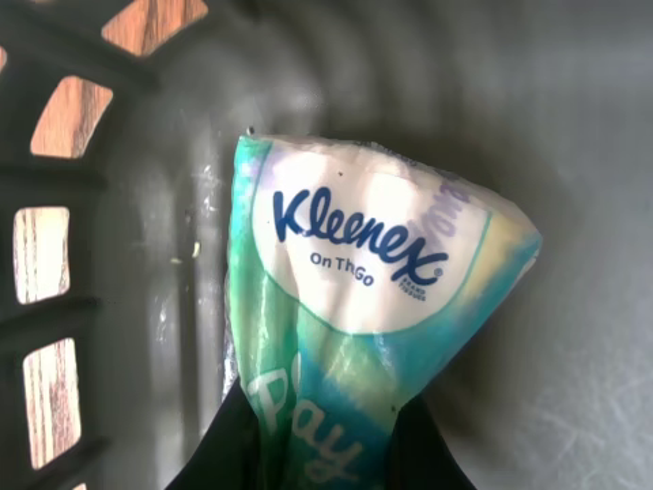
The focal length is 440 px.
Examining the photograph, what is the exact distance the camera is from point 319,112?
96 millimetres

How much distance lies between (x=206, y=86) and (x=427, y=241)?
6.2 cm

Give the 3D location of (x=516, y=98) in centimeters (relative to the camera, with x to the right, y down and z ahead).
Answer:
(3.7, -2.9, 8.9)

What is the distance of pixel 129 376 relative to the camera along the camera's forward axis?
0.109 m

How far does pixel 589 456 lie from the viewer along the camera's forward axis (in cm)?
9.7

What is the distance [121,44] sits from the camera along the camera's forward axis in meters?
0.076

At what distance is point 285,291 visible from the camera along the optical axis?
0.067 metres

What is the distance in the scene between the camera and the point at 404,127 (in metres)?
0.093

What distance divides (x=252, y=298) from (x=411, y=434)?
30mm

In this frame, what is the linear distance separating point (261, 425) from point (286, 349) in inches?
0.48

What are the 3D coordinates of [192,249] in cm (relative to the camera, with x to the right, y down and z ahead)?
(-3.3, 0.1, 10.6)

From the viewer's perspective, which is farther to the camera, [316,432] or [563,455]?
[563,455]

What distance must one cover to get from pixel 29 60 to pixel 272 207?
0.045 m

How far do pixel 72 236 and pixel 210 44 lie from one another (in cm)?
5.0

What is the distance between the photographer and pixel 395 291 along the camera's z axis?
65 mm

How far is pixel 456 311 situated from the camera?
6.6 centimetres

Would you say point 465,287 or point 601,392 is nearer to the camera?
point 465,287

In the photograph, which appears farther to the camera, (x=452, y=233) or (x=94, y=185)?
(x=94, y=185)

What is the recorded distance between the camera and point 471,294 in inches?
2.59

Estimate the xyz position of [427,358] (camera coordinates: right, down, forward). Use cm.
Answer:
(1.5, 1.7, 6.7)

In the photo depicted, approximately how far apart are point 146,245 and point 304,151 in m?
0.057
